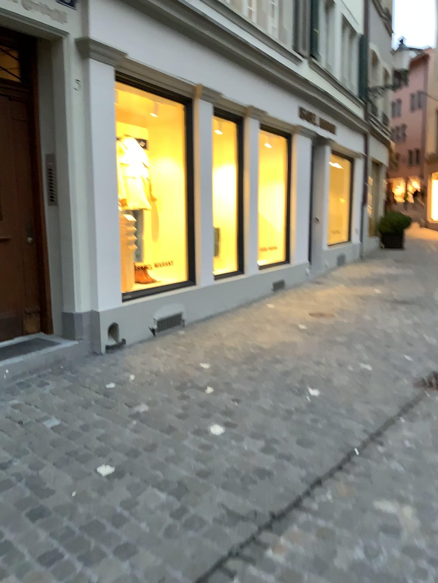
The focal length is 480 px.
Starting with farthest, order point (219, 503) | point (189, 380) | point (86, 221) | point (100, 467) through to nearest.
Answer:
point (86, 221) → point (189, 380) → point (100, 467) → point (219, 503)

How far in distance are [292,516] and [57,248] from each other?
10.6 feet

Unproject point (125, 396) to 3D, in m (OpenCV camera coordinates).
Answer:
(-0.66, 0.80, 3.47)

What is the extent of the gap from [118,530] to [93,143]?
10.6ft

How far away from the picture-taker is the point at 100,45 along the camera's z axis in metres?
4.20

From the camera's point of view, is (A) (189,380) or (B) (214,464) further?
(A) (189,380)

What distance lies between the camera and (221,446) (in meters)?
2.78

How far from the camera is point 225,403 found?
3375 millimetres

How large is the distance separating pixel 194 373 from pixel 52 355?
1.22 metres

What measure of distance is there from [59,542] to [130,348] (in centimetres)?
268

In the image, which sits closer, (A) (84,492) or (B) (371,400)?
(A) (84,492)

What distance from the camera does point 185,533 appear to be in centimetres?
206

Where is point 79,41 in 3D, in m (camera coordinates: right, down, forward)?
(-1.17, -2.07, 4.10)

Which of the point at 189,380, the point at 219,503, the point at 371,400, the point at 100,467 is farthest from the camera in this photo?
the point at 189,380

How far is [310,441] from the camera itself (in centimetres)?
284

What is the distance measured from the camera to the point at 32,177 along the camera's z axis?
4426mm

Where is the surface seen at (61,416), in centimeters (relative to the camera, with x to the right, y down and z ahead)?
(-102, 86, 314)

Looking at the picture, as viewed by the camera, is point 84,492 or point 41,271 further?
point 41,271

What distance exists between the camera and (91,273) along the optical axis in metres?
4.40

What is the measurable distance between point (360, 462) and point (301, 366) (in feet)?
5.06

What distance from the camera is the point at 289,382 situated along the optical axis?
3771mm

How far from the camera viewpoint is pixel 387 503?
87.8 inches

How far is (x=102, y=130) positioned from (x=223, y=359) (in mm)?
2307
